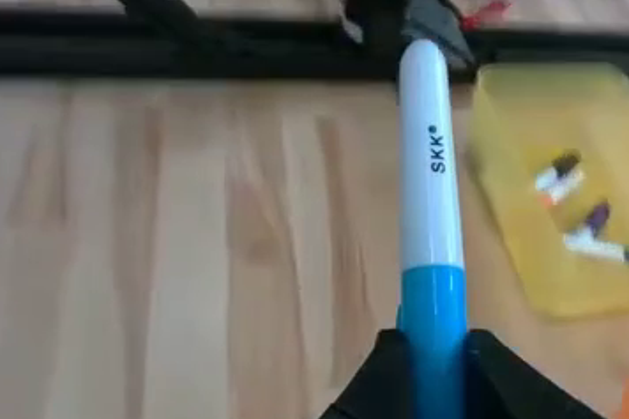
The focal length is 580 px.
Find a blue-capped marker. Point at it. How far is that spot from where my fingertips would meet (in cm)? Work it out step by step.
Where the fingertips would meet: at (446, 364), depth ≈ 10.9 cm
Blue-capped marker: at (433, 283), depth ≈ 10.4 cm
Ahead = object depth - fingertip depth = 10.4 - 10.9 = -0.5 cm
Right of the fingertips ≈ -0.3 cm
Down from the fingertips ≈ -1.5 cm
Straight-line distance = √(ahead² + right² + down²) = √((-0.5)² + (-0.3)² + (-1.5)²) = 1.6 cm
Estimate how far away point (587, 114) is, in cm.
47.3
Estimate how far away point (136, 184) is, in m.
0.39
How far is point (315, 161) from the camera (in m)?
0.43
